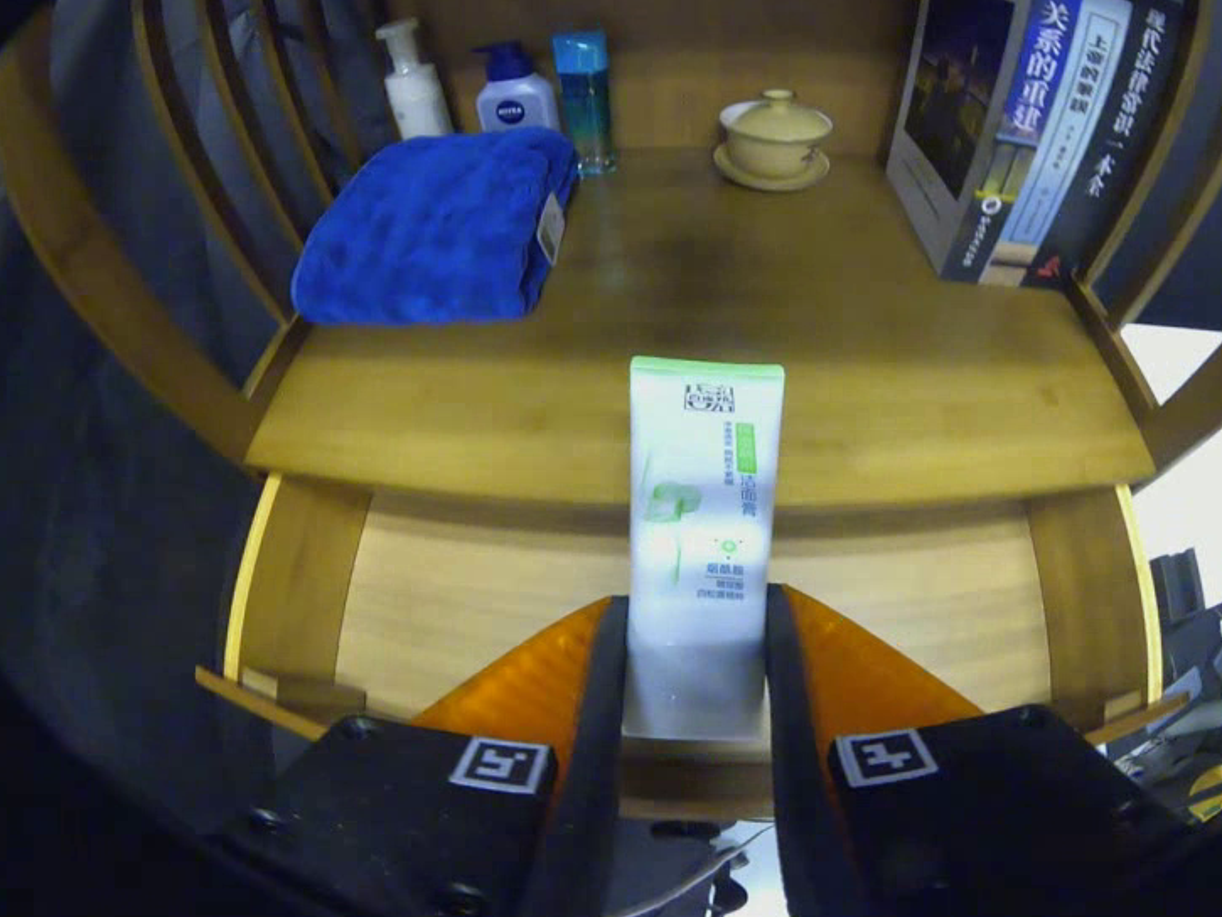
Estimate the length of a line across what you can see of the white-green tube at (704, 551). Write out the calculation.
True size ≈ 3.4 cm
Endpoints: (631, 548), (769, 555)
Size in pixels = √((769 - 631)² + (555 - 548)²) = 138 px
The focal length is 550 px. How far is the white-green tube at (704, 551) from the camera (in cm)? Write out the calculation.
Distance = focal length × true size / size in pixels = 550 × 3.4 / 138 = 13.6 cm
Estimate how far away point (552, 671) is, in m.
0.098
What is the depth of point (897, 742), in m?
0.061
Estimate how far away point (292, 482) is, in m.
0.287
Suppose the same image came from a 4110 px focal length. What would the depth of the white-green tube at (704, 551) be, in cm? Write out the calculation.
Distance = focal length × true size / size in pixels = 4110 × 3.4 / 138 = 101.3 cm
